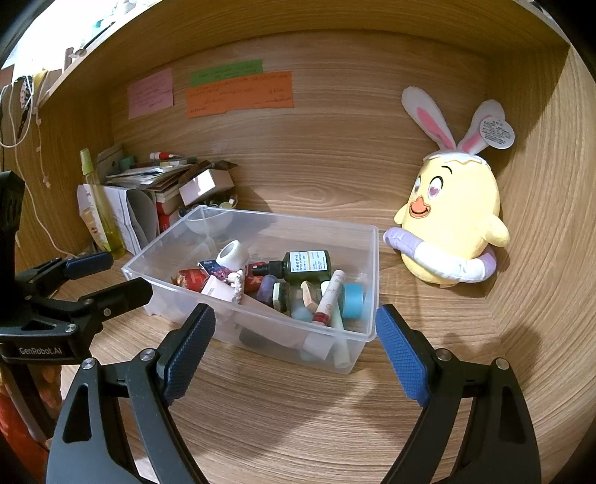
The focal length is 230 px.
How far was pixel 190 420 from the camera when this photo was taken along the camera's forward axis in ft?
0.477

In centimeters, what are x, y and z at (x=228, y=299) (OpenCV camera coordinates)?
(-6.5, 5.2, 21.8)

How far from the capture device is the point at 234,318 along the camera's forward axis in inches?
7.05

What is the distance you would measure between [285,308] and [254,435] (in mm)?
134

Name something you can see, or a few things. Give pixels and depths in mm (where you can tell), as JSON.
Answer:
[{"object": "clear plastic bin", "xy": [358, 238]}, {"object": "dark green bottle", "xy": [307, 264], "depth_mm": 264}, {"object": "white tape roll", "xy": [232, 255], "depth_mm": 279}, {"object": "yellow-green spray bottle", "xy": [100, 208], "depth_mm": 295}, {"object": "blue tape roll", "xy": [352, 300], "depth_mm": 222}]

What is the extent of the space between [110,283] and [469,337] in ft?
1.734

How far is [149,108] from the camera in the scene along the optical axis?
35.3 centimetres

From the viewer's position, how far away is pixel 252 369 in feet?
0.647

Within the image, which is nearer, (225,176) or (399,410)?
(399,410)

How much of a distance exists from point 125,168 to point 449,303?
0.660 m

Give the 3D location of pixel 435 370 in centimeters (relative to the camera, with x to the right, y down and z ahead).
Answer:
(5.1, 4.5, 6.3)

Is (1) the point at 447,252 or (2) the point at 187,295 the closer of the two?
(2) the point at 187,295

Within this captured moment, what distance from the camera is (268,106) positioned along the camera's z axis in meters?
0.324

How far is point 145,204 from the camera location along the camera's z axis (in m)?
0.324

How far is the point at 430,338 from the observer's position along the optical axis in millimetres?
210

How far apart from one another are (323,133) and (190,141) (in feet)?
0.836

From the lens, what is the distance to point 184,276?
0.260 metres

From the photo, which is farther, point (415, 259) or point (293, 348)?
point (415, 259)
